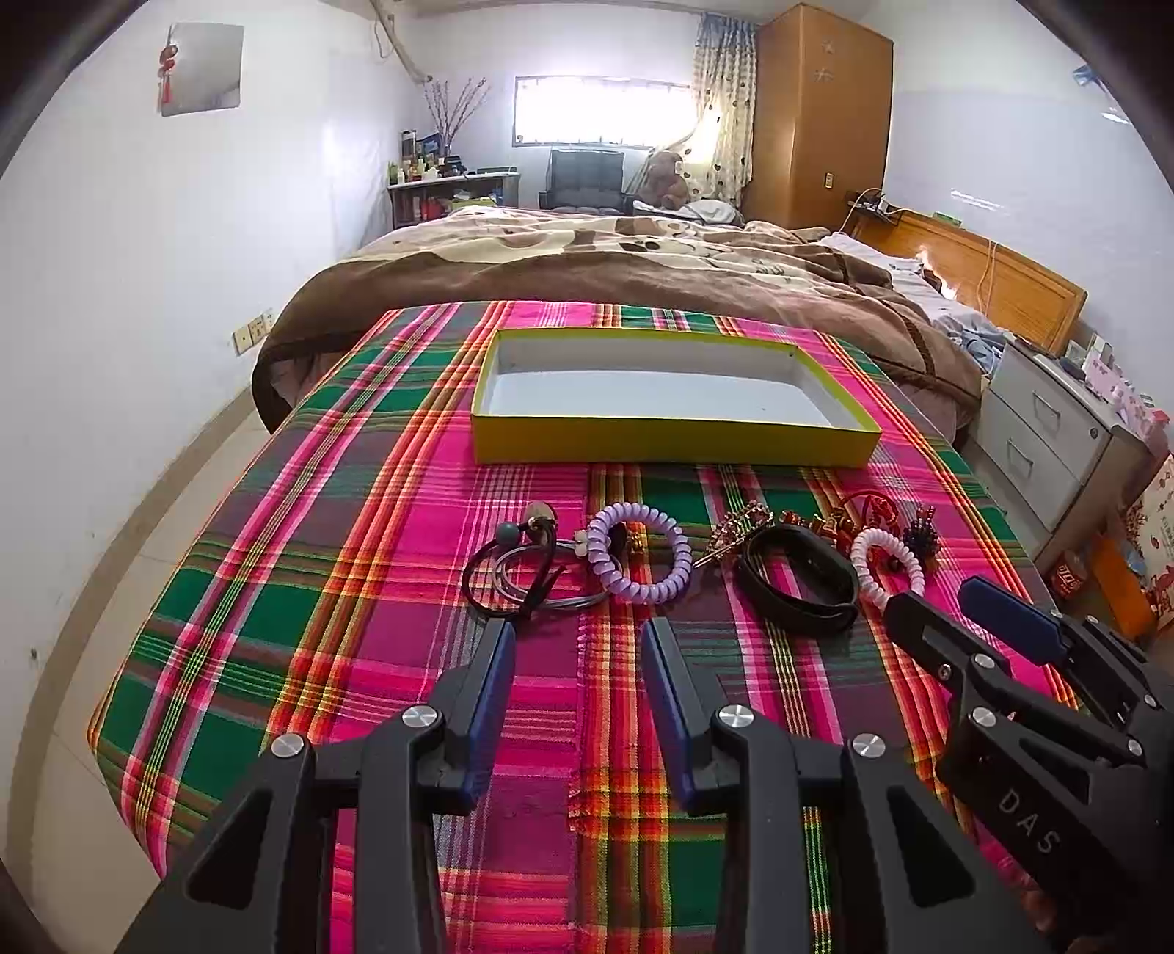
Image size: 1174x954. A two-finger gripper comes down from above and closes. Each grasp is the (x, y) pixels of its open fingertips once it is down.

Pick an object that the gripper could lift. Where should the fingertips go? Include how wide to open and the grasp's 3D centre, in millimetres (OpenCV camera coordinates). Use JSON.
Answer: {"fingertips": [[565, 545], [712, 575]], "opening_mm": 71, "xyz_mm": [27, 22, 210]}

